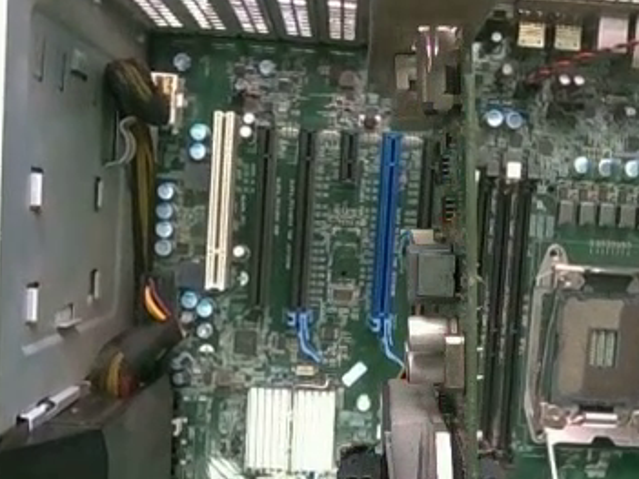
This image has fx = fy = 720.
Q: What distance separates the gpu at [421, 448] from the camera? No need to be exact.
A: 12 cm
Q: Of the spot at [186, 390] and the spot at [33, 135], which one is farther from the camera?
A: The spot at [186, 390]
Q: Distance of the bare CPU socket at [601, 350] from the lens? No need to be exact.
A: 36 cm
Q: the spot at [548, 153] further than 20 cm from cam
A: Yep
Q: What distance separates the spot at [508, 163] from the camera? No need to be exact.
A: 34 cm
